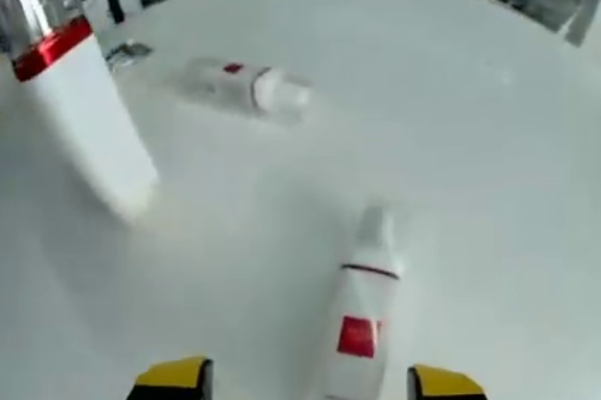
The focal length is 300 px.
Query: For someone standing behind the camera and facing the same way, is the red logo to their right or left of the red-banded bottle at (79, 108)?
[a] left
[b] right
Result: [b] right
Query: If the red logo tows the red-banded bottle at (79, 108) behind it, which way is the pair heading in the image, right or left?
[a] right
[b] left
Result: [a] right
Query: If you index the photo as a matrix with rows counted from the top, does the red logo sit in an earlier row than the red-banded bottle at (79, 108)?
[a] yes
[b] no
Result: [b] no
